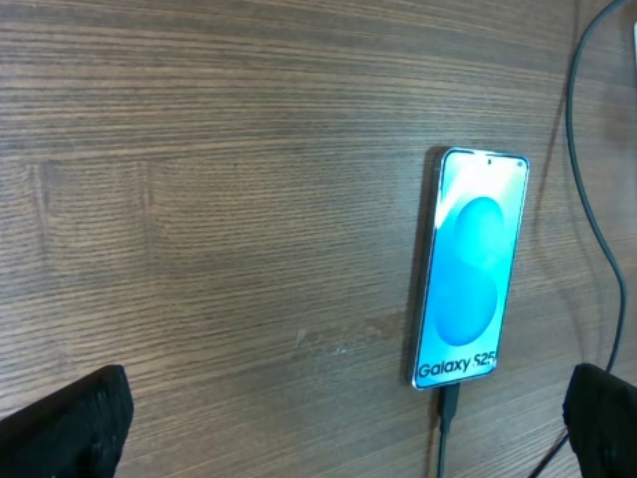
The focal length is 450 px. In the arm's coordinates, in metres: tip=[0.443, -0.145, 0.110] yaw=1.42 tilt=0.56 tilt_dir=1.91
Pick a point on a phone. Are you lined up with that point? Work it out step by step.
Phone: at (477, 207)
Spot straight below the gripper: (216, 257)
Offset right in the image ≈ 0.150 m
Offset up in the image ≈ 0.014 m
Image right, in the arm's axes = (cos(yaw), sin(yaw)) = (cos(1.42), sin(1.42)) = (0.150, 0.989)
Image up, in the arm's axes = (-sin(yaw), cos(yaw)) = (-0.989, 0.150)
Move = offset right * image right + offset up * image up = 0.150 * (0.150, 0.989) + 0.014 * (-0.989, 0.150) = (0.009, 0.150) m
New position = tip + move = (0.443, -0.145) + (0.009, 0.150) = (0.452, 0.005) m
Length of the move = sqrt(0.009^2 + 0.150^2) = 0.150 m
Lined up (within 0.02 m)? 0.150 >= 0.02, so no
